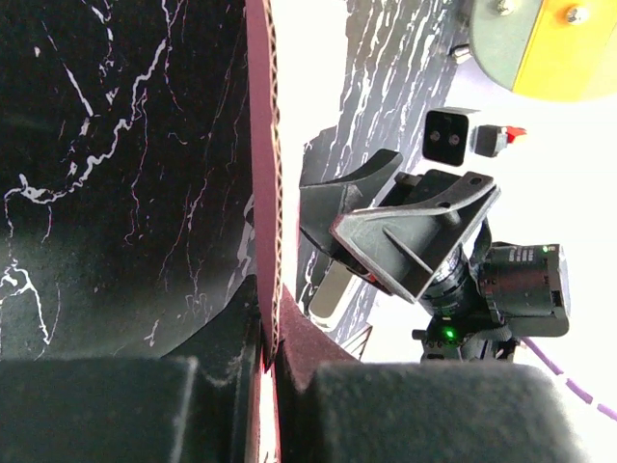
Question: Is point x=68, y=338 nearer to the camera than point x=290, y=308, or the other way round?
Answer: I'd say point x=290, y=308.

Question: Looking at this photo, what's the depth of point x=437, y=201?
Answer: Close to 283mm.

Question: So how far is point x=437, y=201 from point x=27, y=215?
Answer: That's roughly 235mm.

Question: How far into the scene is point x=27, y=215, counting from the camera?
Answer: The camera is 129mm from point x=27, y=215.

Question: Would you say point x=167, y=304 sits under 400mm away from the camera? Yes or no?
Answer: Yes.

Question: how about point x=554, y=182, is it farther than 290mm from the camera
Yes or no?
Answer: Yes.

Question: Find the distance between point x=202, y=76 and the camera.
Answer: I'd estimate 182mm.

